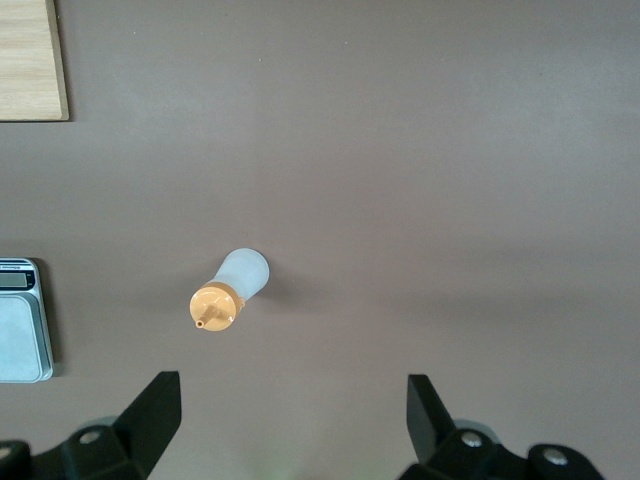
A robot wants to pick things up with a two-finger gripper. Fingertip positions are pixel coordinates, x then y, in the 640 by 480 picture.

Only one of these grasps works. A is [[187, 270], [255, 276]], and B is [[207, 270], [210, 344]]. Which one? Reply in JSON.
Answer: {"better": "B", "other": "slips"}

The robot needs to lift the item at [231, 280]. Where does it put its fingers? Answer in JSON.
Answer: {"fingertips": [[211, 347], [213, 274]]}

